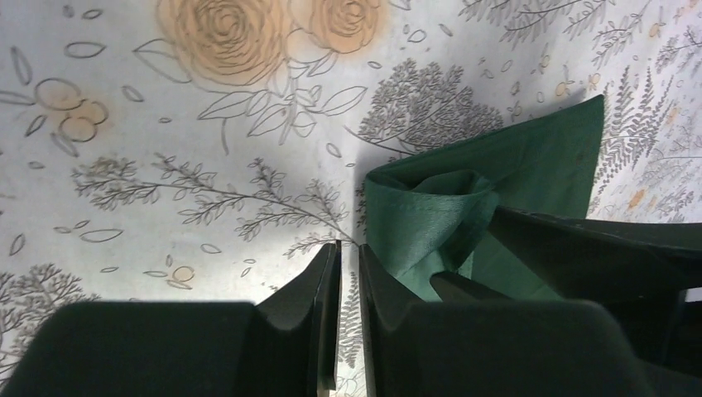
Operator: If I'm looking through this camera, how far away is point 353,212, in centimeters? Digits only.
Robot: 16.7
Operator: how much further back is point 454,162 compared to point 283,172
I need it in centimeters. Digits only.
Robot: 4.0
Operator: Where along the depth axis is point 242,360, counting from the camera, in centimeters? Digits only.
Robot: 3.7
Operator: the depth at point 239,37, in centimeters? Digits only.
Robot: 11.2
Operator: Is point 54,120 located more distant from the camera compared to point 168,251?
Robot: Nope.
Operator: Distance between point 283,172 and point 353,212 please
I need it in centimeters. Digits only.
Robot: 4.2
Operator: Straight-line distance, point 168,251 to point 242,360, in centimeters? Digits only.
Robot: 11.0
